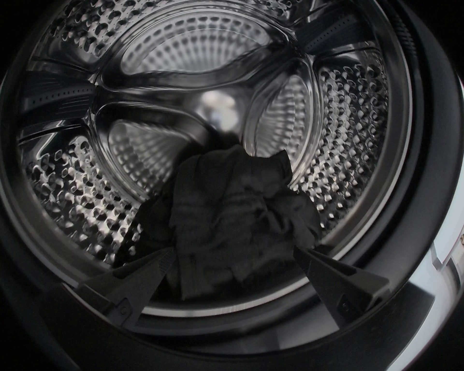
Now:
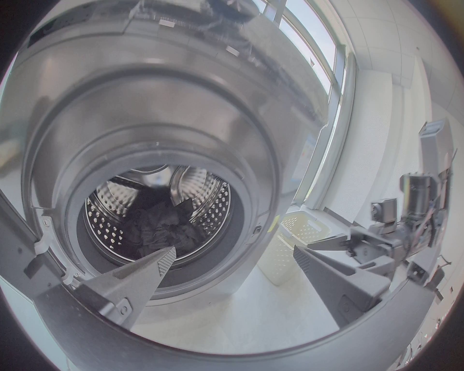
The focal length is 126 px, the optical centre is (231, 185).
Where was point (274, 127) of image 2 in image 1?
out of view
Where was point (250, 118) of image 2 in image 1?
out of view
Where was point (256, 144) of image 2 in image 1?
out of view
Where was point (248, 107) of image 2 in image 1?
out of view
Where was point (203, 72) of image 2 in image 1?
out of view
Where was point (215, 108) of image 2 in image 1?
out of view
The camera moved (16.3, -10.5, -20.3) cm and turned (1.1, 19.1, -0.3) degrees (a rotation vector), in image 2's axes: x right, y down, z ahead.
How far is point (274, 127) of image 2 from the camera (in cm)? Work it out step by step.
Match in image 1: out of view, so can't triangulate
Depth by eye ≈ 16.2 cm
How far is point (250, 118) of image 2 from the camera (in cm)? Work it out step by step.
Match in image 1: out of view, so can't triangulate
Depth by eye ≈ 13.8 cm
